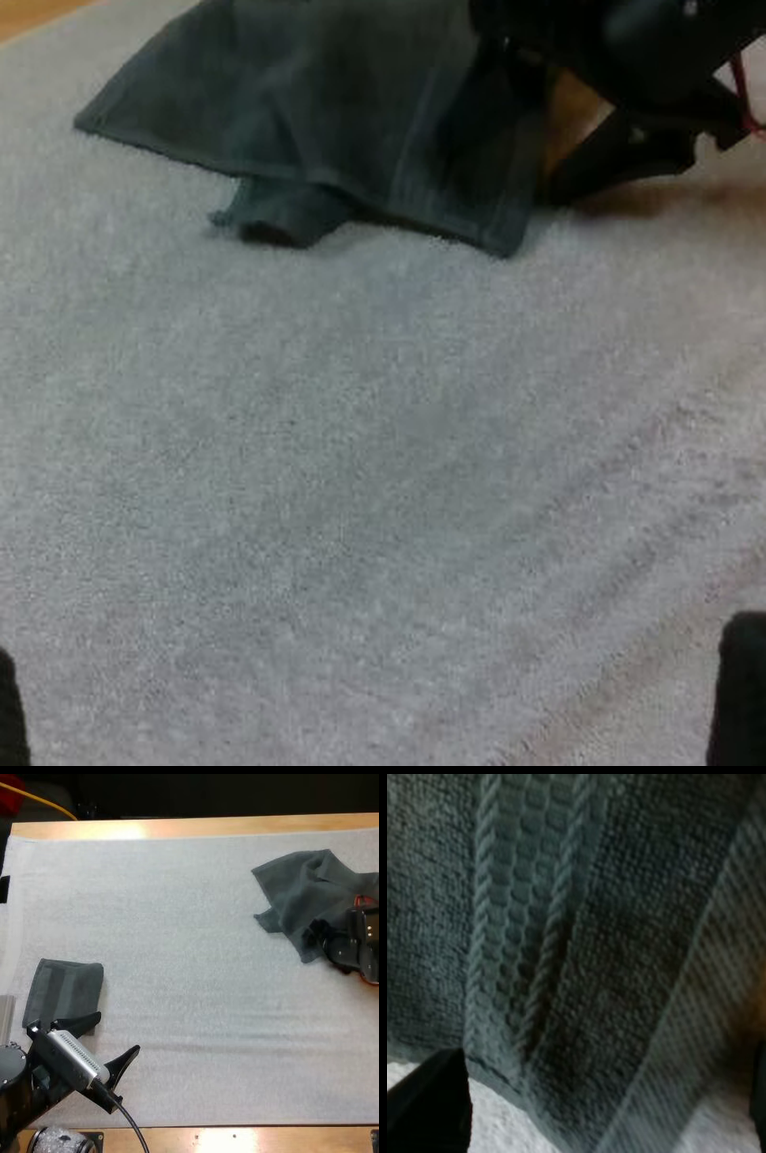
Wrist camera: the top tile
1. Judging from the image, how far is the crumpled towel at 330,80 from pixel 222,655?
Around 307 mm, point to point.
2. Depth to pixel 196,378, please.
Its depth is about 506 mm.
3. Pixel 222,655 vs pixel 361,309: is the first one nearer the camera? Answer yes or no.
Yes
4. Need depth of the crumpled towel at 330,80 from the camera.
Close to 592 mm.
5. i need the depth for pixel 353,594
About 439 mm from the camera.
